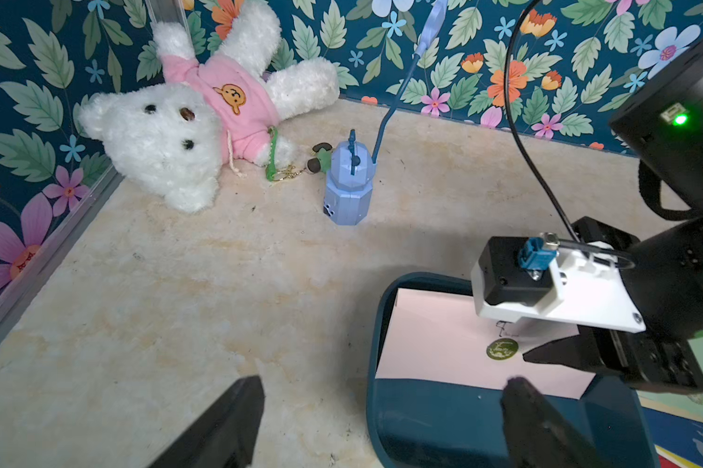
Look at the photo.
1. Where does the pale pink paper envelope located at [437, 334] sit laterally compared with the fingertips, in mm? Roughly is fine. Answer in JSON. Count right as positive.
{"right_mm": 43}
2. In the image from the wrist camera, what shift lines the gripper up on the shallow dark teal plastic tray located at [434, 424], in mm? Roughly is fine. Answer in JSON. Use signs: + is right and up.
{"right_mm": 44, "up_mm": -209}
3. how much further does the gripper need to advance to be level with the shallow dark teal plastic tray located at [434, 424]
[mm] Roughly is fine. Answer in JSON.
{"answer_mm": 116}
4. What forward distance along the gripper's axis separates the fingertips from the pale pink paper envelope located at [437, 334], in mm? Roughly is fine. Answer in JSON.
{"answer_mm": 136}
